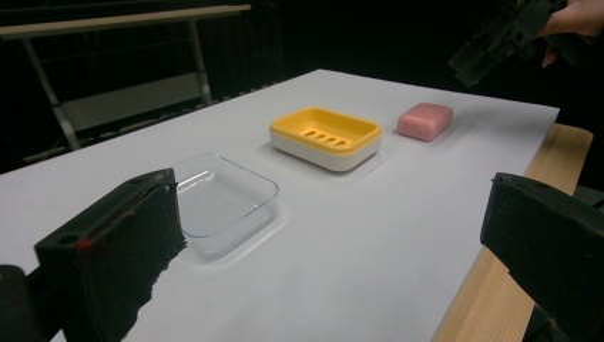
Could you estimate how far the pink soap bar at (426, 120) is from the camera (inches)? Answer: Maybe 16.4 inches.
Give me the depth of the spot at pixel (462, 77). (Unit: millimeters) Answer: Roughly 390 millimeters.
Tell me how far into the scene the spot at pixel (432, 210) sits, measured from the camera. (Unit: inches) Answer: I'd say 11.9 inches.
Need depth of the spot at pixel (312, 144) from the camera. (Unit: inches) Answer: About 14.2 inches from the camera.
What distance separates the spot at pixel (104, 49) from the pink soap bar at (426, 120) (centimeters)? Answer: Roughly 188.8 centimeters in a straight line.
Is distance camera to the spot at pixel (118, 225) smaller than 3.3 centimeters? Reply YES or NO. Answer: NO
